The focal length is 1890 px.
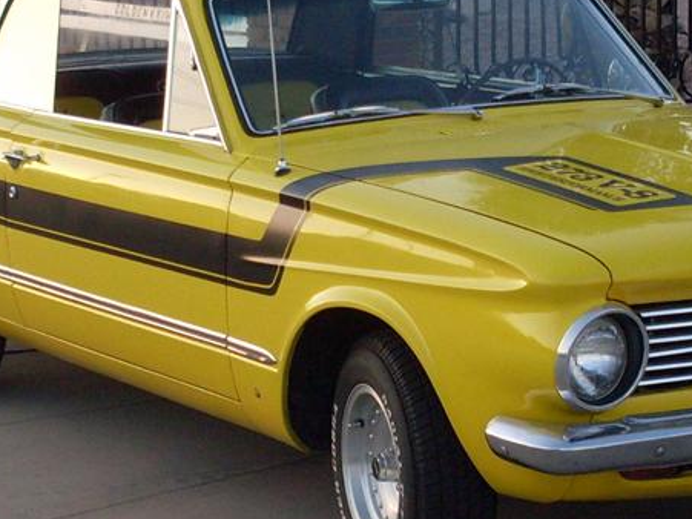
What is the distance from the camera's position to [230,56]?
5.73 metres

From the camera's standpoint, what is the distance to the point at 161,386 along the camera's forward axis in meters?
5.92

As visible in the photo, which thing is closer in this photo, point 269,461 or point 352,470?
point 352,470

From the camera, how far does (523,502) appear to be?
19.6 ft

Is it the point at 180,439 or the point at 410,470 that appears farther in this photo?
the point at 180,439

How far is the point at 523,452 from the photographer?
14.5ft

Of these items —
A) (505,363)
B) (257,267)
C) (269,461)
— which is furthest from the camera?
(269,461)

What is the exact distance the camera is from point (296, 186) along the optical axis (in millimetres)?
5216

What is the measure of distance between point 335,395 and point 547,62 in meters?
1.50

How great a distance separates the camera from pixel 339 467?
5178 millimetres

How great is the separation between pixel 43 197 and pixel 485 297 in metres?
2.20

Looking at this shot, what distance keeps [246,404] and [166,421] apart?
1521mm

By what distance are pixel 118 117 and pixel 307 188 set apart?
124 cm

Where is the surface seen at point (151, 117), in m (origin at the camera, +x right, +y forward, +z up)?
(-0.61, 6.02, 0.45)

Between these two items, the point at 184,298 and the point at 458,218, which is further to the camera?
the point at 184,298

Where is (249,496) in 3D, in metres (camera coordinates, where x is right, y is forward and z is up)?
(-0.31, 6.05, -0.76)

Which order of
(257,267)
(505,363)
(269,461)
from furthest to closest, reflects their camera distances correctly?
(269,461) > (257,267) > (505,363)

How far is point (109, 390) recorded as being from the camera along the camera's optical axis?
7.42m

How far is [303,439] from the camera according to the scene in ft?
17.8

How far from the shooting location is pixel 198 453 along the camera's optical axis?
257 inches

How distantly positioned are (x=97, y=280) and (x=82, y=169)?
1.20 feet

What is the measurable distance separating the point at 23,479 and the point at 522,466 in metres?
2.32

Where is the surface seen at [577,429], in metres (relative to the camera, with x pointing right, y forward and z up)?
(0.55, 4.44, -0.40)
